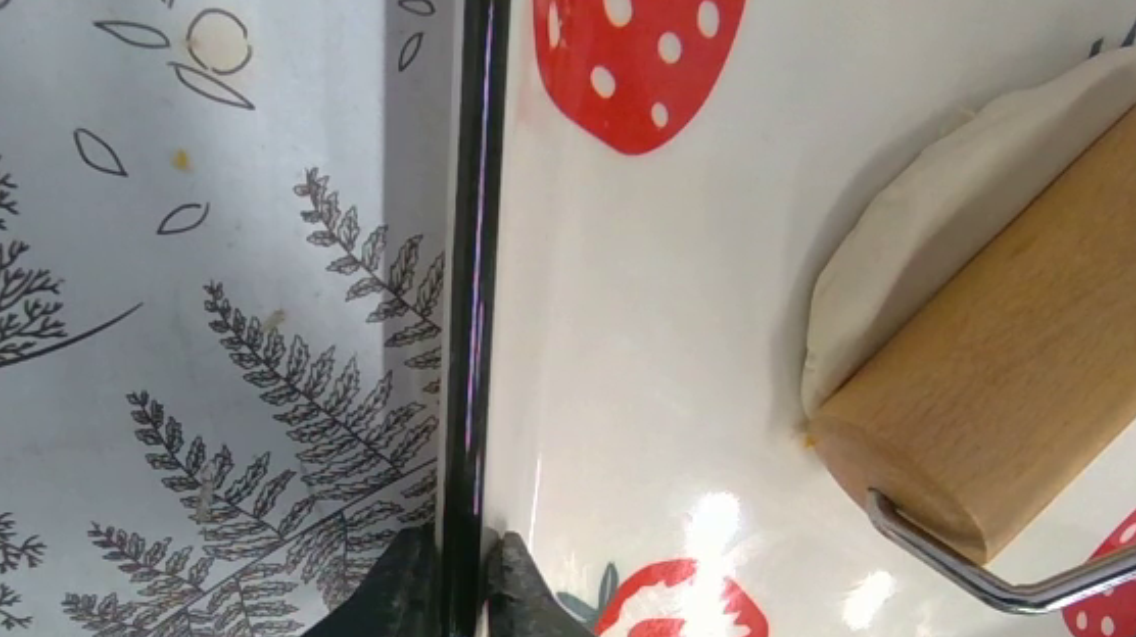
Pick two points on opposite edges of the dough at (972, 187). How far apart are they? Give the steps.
Physical size ~ 8.3 cm
Edges: (808, 336), (1126, 49)
Size in the image = sqrt((1126 - 808)**2 + (336 - 49)**2) = 428 px
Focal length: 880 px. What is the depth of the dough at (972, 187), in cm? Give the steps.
Depth = focal length * physical size / size in the image = 880 * 8.3 / 428 = 17.1 cm
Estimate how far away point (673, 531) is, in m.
0.18
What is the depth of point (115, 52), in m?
0.10
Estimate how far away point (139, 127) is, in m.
0.10
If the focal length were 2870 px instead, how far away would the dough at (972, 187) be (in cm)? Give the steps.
Depth = focal length * physical size / size in the image = 2870 * 8.3 / 428 = 55.7 cm
